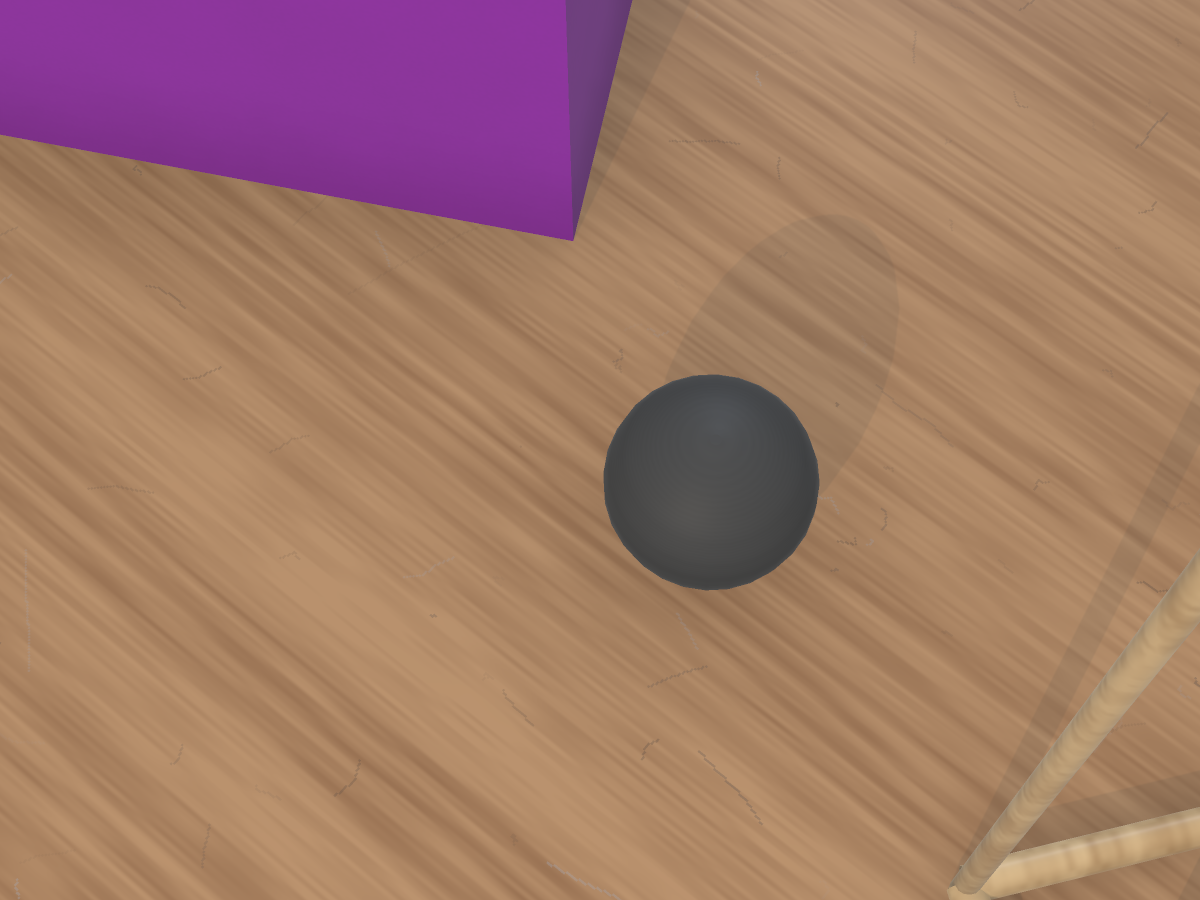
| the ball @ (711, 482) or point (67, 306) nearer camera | the ball @ (711, 482) |
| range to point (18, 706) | 0.397 m |
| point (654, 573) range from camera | 0.392 m |
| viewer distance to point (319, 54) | 0.389 m |
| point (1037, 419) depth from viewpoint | 0.419 m |
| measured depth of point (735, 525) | 0.374 m |
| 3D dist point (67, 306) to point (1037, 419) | 0.196 m |
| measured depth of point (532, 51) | 0.373 m |
